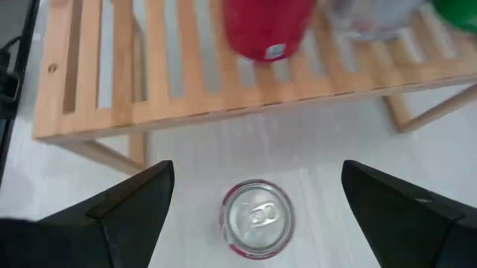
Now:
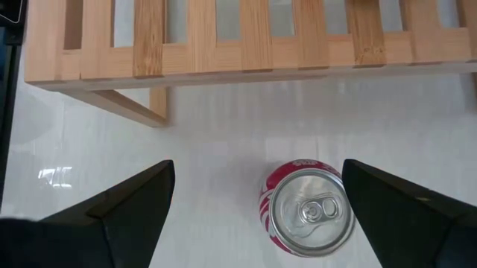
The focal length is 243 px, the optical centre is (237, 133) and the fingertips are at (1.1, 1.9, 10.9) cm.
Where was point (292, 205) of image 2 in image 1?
[242, 214]
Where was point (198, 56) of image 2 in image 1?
[157, 109]
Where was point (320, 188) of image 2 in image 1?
[261, 199]
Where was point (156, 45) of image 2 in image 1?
[127, 104]
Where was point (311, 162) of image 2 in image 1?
[255, 180]
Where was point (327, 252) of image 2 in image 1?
[273, 249]
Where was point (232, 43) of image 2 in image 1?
[179, 99]
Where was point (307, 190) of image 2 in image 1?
[251, 201]
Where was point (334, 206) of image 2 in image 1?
[274, 212]
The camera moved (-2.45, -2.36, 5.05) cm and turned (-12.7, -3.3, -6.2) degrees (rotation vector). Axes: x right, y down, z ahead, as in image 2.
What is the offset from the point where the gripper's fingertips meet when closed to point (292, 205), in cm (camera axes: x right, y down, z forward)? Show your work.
In image 1: (242, 214)
Lens distortion: small
Without the rotation = (242, 214) rotated by (12.7, 3.3, 6.2) degrees = (250, 158)
Shift in y = 158 - 205 = -47 px
Pixels from centre = 158 - 133 = 25 px
Depth = (focal length * move down - pixels from centre * move ahead) / shift = (243 * (-2.36) - 25 * 5.05) / (-47) = (-573.48 - 126.25) / (-47) = -699.73 / (-47) = 14.9 cm
Right of the camera = (x - centre x) * depth / focal length = (292 - 237) * 14.9 / 243 = 3.4 cm
Down from the camera = (y - centre y) * depth / focal length = (205 - 133) * 14.9 / 243 = 4.4 cm
From the fingertips = (right, down, depth) - fingertips = (3.4, 4.4, 14.9) - (1.1, 1.9, 10.9) = (2.3, 2.5, 4.0) cm
Between the fingers? no
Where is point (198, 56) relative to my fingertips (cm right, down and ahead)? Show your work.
In image 1: (157, 109)
Lens distortion: small
Without the rotation = (157, 109) rotated by (12.7, 3.3, 6.2) degrees = (175, 45)
Shift in x = 175 - 198 = -23 px
Pixels from centre = 175 - 237 = -62 px
Depth = (focal length * move right - pixels from centre * move ahead) / shift = (243 * (-2.45) - (-62) * 5.05) / (-23) = (-595.35 - (-313.1)) / (-23) = -282.25 / (-23) = 12.3 cm
Right of the camera = (x - centre x) * depth / focal length = (198 - 237) * 12.3 / 243 = -2.0 cm
Down from the camera = (y - centre y) * depth / focal length = (56 - 133) * 12.3 / 243 = -3.9 cm
From the fingertips = (right, down, depth) - fingertips = (-2.0, -3.9, 12.3) - (1.1, 1.9, 10.9) = (-3.1, -5.8, 1.4) cm
Between the fingers? no
